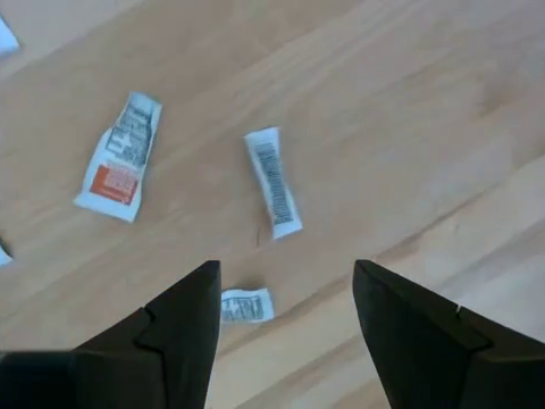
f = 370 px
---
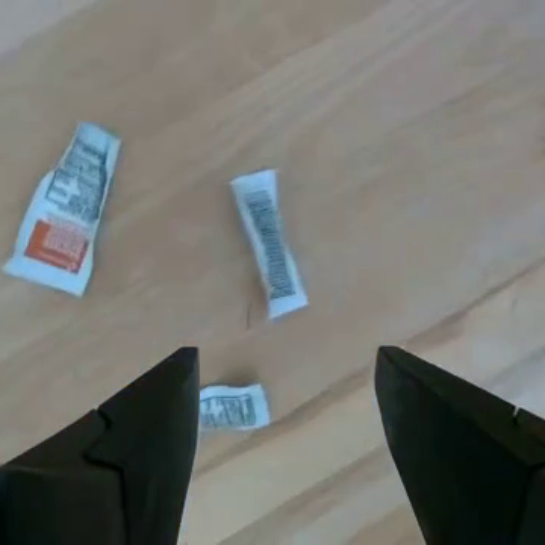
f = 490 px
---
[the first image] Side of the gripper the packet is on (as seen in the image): left
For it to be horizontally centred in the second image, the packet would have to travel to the right.
